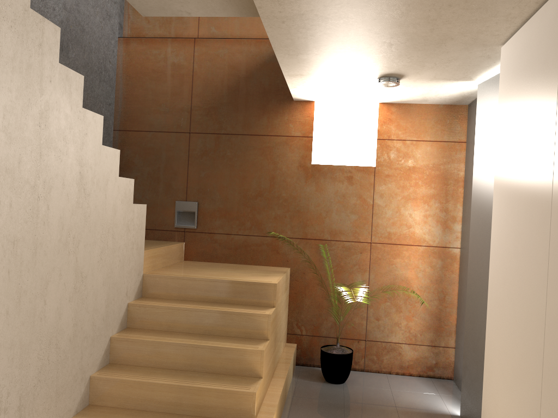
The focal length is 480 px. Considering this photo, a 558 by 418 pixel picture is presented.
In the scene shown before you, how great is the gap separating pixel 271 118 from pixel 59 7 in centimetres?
200

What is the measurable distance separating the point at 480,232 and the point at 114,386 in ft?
8.76

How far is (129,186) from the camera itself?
343 centimetres

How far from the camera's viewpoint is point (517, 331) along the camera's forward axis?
93.5 inches

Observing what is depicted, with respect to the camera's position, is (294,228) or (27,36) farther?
(294,228)

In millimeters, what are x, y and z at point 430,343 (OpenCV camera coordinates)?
(1393, 1243, 4452)

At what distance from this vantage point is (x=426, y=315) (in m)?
4.46

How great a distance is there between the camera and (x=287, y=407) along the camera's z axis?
3.63 meters

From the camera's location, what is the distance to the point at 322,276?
15.0ft

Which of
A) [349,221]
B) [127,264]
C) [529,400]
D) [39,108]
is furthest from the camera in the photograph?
[349,221]

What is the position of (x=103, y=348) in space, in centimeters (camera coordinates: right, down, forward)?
(-115, 91, 317)

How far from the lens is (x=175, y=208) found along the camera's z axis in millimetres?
4755

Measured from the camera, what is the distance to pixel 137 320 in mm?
3494

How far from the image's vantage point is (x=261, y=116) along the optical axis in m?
4.65

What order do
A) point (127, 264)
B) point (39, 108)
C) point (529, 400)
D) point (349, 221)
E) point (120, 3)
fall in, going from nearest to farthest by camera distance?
point (529, 400) → point (39, 108) → point (127, 264) → point (349, 221) → point (120, 3)

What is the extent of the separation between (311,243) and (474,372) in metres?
1.79

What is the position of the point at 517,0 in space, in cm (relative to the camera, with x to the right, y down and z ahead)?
(112, -98, 227)

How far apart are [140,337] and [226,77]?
261 cm

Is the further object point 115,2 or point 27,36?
point 115,2

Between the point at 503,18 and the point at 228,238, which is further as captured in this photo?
the point at 228,238

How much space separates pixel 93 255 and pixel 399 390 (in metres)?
2.74

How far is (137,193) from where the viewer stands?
189 inches

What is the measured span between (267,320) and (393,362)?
5.67 feet
